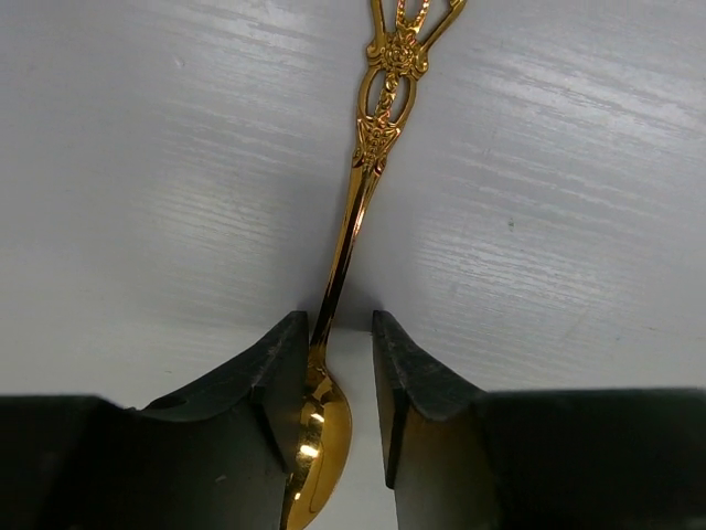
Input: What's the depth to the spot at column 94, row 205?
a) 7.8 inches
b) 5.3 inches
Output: b) 5.3 inches
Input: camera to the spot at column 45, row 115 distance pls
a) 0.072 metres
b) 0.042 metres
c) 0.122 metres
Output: c) 0.122 metres
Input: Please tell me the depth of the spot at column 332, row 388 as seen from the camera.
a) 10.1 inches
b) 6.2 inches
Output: b) 6.2 inches
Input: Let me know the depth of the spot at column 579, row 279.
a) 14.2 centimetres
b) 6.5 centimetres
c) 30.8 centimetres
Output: a) 14.2 centimetres
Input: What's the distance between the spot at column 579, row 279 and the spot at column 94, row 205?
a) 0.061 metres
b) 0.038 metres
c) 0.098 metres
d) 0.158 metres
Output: d) 0.158 metres
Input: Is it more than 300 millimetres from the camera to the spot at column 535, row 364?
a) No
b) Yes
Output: a) No
